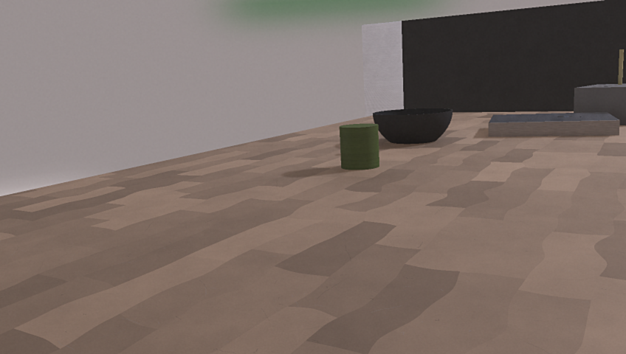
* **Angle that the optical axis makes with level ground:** 11 degrees
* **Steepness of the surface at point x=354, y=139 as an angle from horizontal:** 90 degrees
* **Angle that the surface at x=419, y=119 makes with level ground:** 81 degrees
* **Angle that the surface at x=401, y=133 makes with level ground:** 57 degrees
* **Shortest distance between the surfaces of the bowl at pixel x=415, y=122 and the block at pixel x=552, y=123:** 2.6 in
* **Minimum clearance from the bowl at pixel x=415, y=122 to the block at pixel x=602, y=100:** 11.1 in
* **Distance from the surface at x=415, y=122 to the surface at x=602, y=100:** 15.6 in
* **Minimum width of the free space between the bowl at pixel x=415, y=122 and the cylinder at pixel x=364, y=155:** 6.6 in
